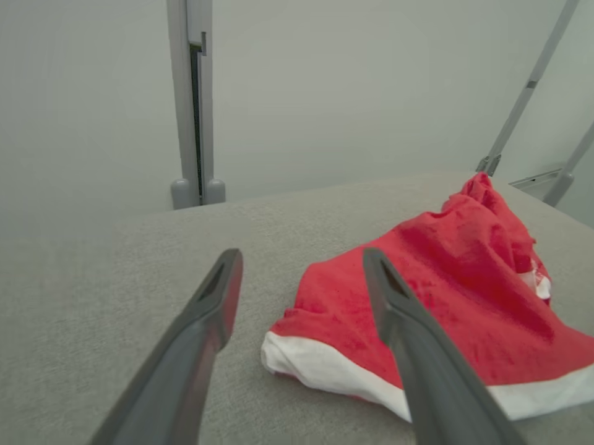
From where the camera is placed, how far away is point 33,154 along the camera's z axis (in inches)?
19.47

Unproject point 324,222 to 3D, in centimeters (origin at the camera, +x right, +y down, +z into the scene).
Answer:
(3.1, 0.0, 34.0)

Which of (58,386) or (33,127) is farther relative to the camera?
(33,127)

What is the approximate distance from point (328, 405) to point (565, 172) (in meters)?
1.302

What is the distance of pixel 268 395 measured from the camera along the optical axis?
0.175 m

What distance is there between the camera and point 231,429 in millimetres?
158

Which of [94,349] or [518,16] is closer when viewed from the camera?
[94,349]

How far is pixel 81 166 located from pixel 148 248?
374 mm

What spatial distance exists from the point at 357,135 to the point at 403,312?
736 millimetres

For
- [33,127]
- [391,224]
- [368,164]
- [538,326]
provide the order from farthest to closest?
[368,164] > [33,127] > [391,224] > [538,326]

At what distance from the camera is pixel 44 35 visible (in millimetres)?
424

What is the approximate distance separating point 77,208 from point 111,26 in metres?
0.317

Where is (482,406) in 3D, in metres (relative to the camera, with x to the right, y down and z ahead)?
(0.036, 0.035, 0.054)

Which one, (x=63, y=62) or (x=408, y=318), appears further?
(x=63, y=62)

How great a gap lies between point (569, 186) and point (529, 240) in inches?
44.28

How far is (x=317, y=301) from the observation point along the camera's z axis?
183 mm

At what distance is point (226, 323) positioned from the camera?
0.082 meters

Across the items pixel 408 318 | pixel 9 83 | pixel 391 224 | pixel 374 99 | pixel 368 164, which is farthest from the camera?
pixel 368 164

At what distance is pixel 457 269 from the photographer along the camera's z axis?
0.219 meters

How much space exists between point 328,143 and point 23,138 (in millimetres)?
567

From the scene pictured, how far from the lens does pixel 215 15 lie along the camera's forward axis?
492mm

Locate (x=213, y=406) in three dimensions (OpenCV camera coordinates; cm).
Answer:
(-4.7, 10.4, 16.7)

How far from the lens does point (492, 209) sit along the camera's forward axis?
0.259 meters
